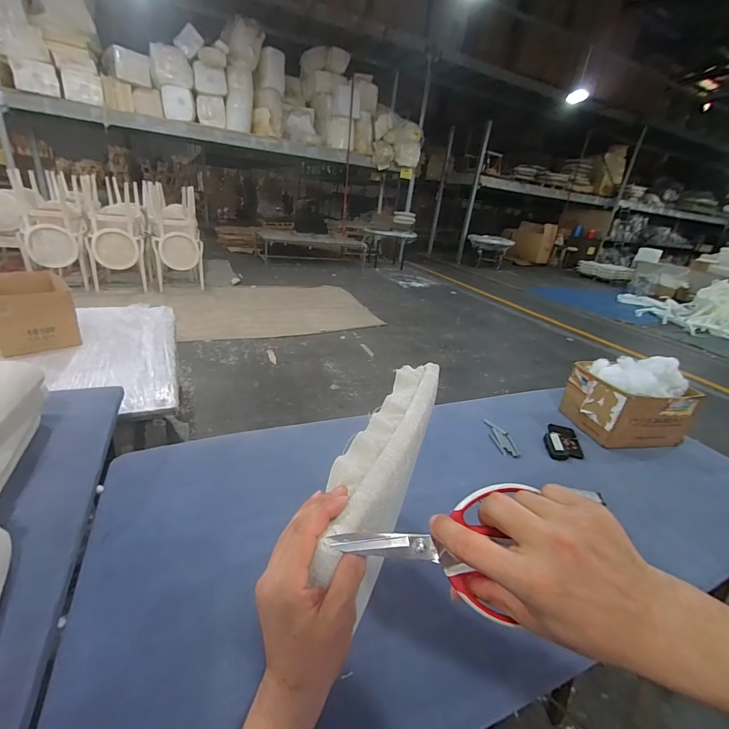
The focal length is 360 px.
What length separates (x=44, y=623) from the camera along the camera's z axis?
20.70 inches

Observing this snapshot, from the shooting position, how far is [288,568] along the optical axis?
0.947 ft

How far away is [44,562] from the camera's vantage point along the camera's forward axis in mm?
593

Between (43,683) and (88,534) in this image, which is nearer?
(43,683)

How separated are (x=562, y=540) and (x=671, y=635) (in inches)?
3.08

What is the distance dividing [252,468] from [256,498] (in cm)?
12.7

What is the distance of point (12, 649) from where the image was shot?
0.483 meters

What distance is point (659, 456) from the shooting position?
1116 millimetres

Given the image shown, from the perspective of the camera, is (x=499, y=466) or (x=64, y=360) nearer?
(x=499, y=466)

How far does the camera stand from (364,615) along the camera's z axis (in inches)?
23.61

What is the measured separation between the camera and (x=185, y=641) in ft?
1.786

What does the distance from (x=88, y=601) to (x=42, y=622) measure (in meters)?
0.057

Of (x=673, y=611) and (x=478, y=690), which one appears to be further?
(x=478, y=690)

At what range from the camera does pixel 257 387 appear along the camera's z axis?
106.55 inches

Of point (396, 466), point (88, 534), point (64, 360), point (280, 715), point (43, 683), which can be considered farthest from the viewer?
point (64, 360)

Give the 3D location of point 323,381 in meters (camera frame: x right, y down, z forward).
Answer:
(-0.335, 0.144, 2.888)

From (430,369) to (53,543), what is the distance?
0.732m

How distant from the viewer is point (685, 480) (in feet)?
3.603

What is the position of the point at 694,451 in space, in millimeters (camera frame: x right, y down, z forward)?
(990, 264, 1095)

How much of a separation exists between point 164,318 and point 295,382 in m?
1.094

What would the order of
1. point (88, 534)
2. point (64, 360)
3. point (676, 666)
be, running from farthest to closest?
point (64, 360)
point (88, 534)
point (676, 666)

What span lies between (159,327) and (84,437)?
1.127 meters

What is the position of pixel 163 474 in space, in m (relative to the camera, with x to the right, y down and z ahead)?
(-0.477, 0.263, 0.846)
